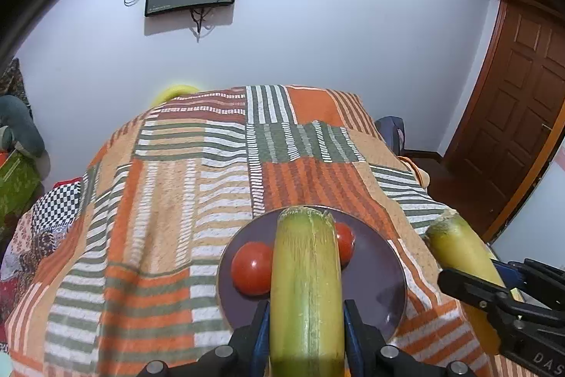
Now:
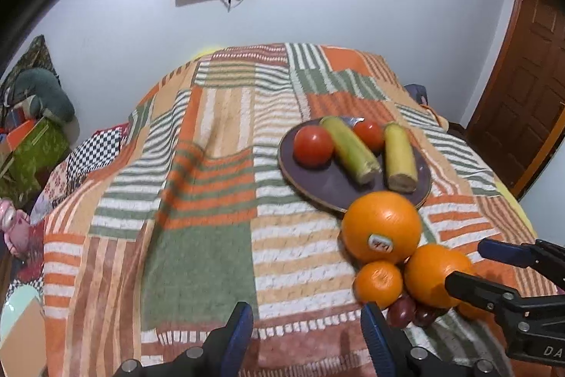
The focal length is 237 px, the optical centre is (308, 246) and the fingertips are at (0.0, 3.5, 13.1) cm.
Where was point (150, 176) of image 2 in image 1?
[89, 293]
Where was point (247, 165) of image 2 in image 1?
[183, 297]
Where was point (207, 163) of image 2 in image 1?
[144, 283]
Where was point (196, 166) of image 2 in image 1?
[131, 292]
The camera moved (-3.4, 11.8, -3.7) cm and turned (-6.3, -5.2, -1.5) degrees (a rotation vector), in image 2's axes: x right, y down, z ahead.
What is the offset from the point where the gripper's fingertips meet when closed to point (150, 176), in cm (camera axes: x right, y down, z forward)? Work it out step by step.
Same point in image 1: (89, 293)
Lens distortion: too large to triangulate
Estimated depth ≈ 24.7 cm
Right of the camera ≈ -20.6 cm
Down from the camera ≈ -9.1 cm
From the fingertips = (right, down, depth) − fingertips = (-20.6, -9.1, 24.7) − (0.0, 3.5, 13.1) = (-20.6, -12.6, 11.6) cm
Between the fingers? no
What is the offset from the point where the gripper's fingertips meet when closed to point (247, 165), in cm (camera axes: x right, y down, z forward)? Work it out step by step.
Same point in image 1: (183, 297)
Lens distortion: too large to triangulate
Estimated depth ≈ 26.2 cm
Right of the camera ≈ -7.3 cm
Down from the camera ≈ -9.5 cm
From the fingertips = (right, down, depth) − fingertips = (-7.3, -9.5, 26.2) − (0.0, 3.5, 13.1) = (-7.3, -13.0, 13.1) cm
Between the fingers? no
